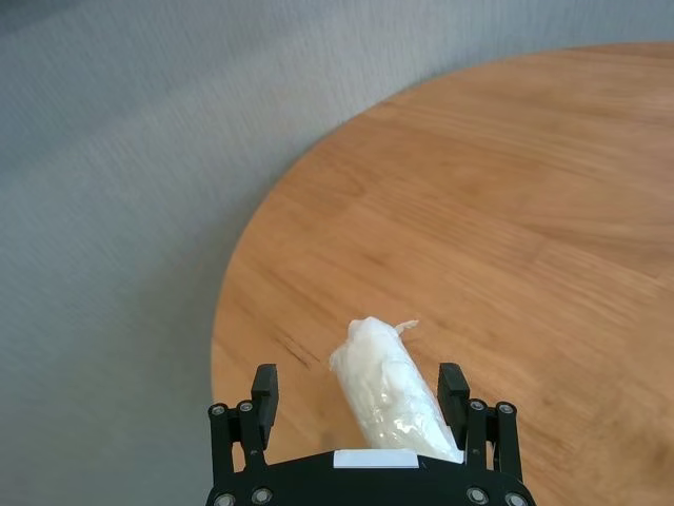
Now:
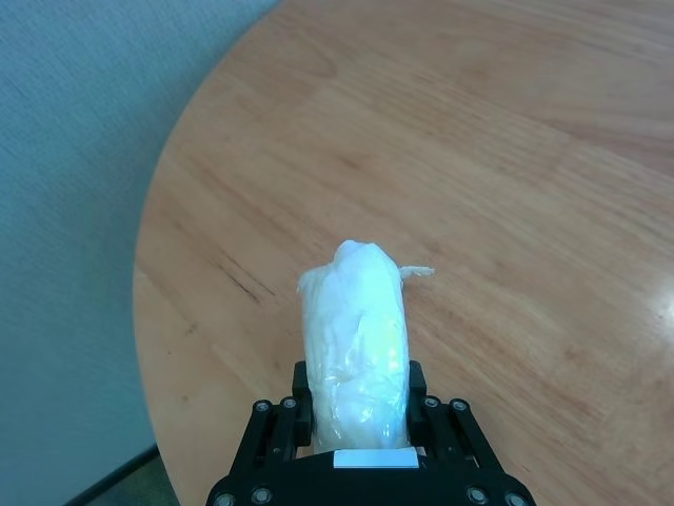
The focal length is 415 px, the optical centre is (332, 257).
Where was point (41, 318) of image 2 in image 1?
[114, 395]
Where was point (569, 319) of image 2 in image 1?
[545, 376]
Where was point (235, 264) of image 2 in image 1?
[289, 338]
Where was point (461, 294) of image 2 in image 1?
[462, 358]
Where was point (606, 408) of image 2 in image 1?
[576, 443]
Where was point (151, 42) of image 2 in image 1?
[225, 174]
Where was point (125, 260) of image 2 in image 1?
[188, 343]
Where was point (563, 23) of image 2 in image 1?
[536, 152]
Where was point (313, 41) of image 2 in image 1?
[346, 169]
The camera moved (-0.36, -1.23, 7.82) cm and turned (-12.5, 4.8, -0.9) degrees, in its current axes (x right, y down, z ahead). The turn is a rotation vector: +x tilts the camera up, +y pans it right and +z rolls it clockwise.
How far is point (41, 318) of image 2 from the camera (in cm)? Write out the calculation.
Match in image 1: (114, 395)
Lens distortion: small
Corrected for the turn = (114, 395) rotated by (12.5, -4.8, 0.9) degrees = (78, 300)
Parallax in x = 78 - 41 = 37 px
Pixels from centre = 78 - 332 = -254 px
Depth = (focal length * move right - pixels from centre * move ahead) / parallax = (415 * (-0.36) - (-254) * 7.82) / 37 = (-149.4 - (-1986.28)) / 37 = 1836.88 / 37 = 49.6 cm
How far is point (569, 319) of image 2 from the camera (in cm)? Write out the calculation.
Match in image 1: (545, 376)
Lens distortion: small
Corrected for the turn = (545, 376) rotated by (12.5, -4.8, 0.9) degrees = (495, 283)
Parallax in x = 495 - 569 = -74 px
Pixels from centre = 495 - 332 = 163 px
Depth = (focal length * move right - pixels from centre * move ahead) / parallax = (415 * (-0.36) - 163 * 7.82) / (-74) = (-149.4 - 1274.66) / (-74) = -1424.06 / (-74) = 19.2 cm
